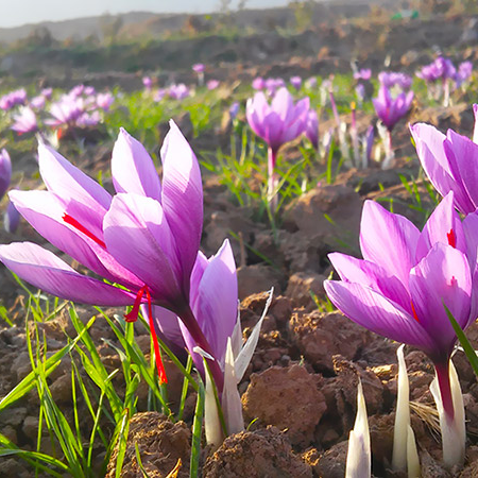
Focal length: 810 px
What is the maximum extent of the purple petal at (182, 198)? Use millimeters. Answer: 44 millimeters.
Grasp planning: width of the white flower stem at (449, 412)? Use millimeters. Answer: 7 millimeters.
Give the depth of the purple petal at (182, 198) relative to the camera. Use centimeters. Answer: 22 centimeters.
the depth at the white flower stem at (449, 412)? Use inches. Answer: 9 inches.
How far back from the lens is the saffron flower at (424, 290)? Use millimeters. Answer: 211 millimeters.
